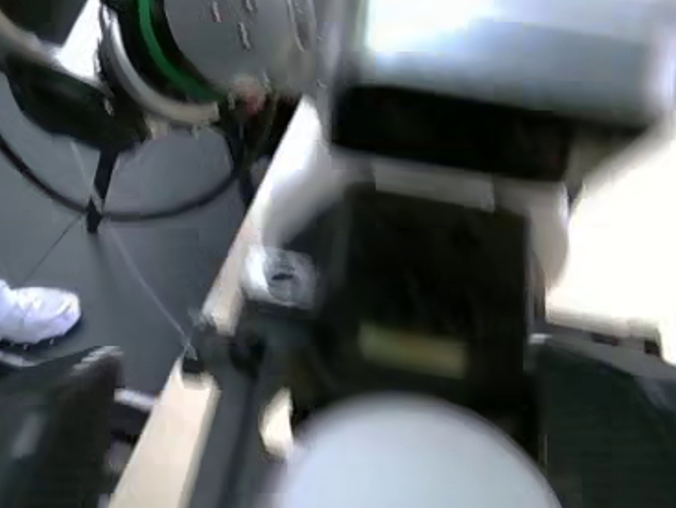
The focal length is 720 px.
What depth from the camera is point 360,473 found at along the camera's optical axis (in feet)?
0.287

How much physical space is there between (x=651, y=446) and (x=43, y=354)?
125.3 cm

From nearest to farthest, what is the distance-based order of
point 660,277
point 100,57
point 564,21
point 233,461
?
point 564,21 < point 233,461 < point 100,57 < point 660,277

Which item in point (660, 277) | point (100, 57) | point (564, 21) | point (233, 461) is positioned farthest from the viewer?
point (660, 277)

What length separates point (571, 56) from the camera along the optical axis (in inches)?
3.35

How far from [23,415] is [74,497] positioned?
1.2 centimetres

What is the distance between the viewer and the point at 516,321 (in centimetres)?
11.7

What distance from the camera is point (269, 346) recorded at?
0.124 metres

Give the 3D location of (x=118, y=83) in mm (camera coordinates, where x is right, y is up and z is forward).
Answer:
(-89, 69, 290)

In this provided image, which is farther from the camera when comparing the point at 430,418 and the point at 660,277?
the point at 660,277

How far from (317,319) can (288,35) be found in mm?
143

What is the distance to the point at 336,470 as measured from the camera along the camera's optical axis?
0.287 feet

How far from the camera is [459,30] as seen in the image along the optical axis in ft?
0.283

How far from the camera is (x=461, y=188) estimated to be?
0.126 metres

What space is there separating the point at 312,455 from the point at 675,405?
4.1cm

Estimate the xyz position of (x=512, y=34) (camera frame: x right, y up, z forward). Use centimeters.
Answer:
(1.9, 2.5, 8.6)

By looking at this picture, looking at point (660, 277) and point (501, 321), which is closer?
point (501, 321)

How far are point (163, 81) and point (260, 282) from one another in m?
0.173

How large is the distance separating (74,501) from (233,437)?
0.128 feet

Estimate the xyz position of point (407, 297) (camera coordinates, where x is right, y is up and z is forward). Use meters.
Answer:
(0.011, -0.007, 0.121)

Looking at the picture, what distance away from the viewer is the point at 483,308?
119 mm

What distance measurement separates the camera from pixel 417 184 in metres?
0.128

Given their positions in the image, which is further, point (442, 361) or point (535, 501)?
point (442, 361)
